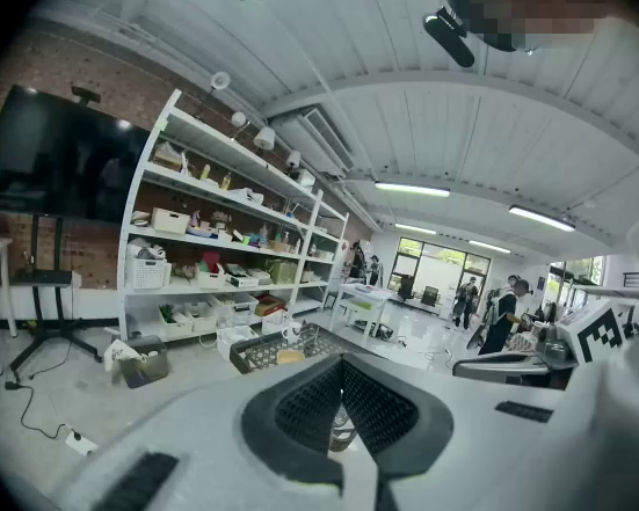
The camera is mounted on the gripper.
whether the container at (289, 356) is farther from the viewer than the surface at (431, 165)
no
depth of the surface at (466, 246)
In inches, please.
186.1 inches
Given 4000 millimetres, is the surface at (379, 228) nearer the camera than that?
no
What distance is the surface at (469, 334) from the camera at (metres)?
3.430 metres
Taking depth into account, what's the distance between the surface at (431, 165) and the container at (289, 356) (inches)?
121.6 inches
